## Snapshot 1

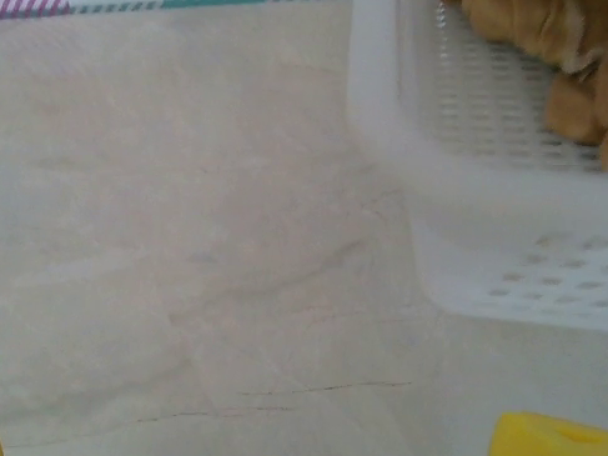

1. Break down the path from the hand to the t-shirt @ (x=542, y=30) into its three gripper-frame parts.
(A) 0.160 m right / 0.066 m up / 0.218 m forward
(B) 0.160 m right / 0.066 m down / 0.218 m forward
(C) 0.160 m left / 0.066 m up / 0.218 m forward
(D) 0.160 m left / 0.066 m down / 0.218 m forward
(A)
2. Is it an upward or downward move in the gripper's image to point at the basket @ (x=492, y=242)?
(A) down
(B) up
(B)
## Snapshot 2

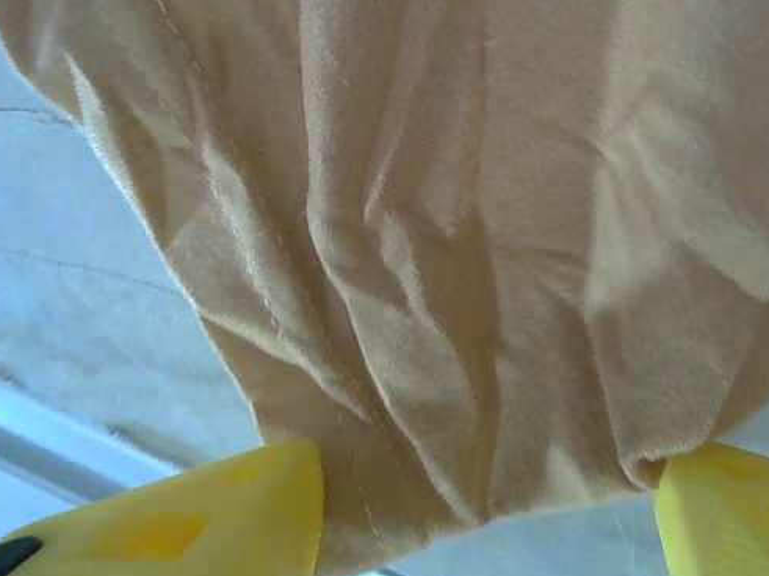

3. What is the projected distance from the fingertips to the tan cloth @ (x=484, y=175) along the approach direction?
0.014 m
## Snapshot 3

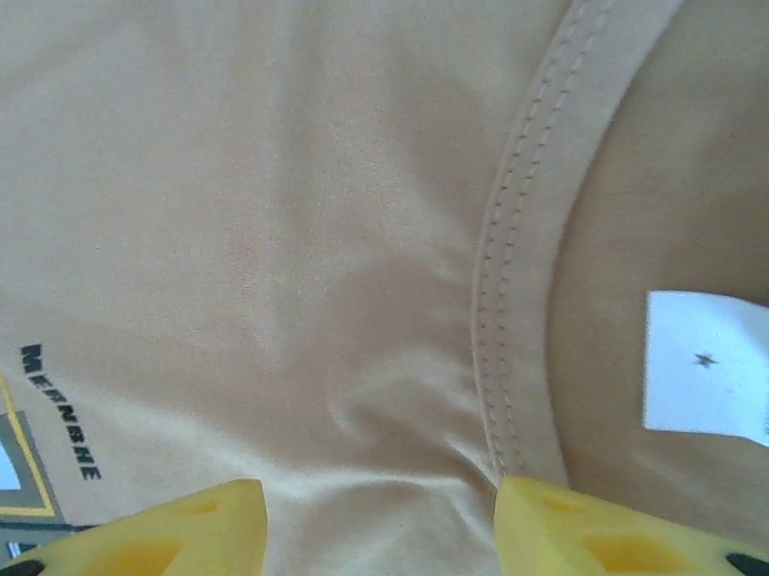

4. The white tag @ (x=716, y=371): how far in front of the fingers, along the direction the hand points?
0.006 m
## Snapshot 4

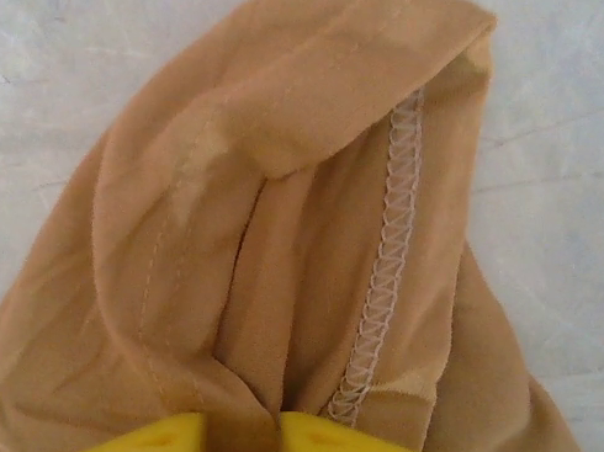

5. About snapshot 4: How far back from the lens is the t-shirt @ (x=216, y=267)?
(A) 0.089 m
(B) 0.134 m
(A)
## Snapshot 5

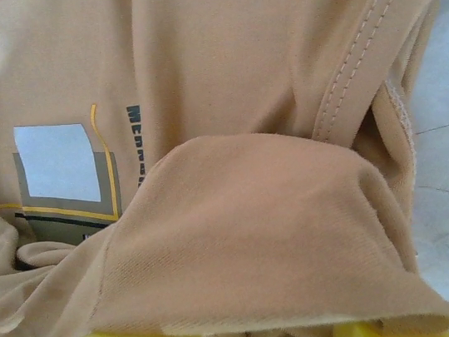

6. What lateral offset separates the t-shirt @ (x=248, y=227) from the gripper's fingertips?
0.004 m left
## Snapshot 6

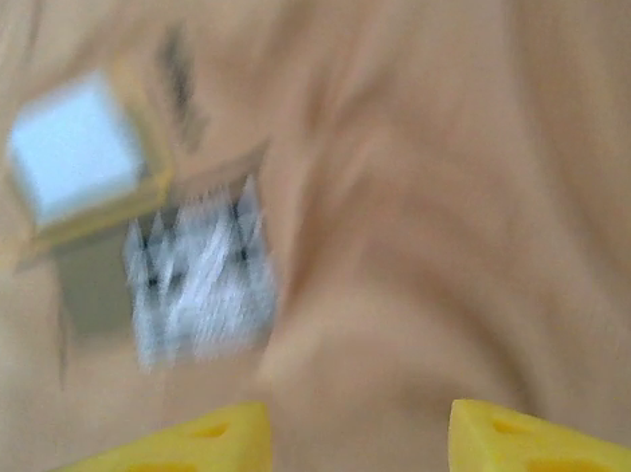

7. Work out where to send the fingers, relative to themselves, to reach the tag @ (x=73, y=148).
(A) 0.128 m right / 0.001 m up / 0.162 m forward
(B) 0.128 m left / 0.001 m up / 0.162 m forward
(B)
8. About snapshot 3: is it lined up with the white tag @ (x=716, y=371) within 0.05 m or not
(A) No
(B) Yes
(A)
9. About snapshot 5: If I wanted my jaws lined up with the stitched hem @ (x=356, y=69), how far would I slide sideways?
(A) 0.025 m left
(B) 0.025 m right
(B)
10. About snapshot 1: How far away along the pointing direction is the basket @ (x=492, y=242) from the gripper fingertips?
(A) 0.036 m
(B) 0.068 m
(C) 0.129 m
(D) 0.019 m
(B)
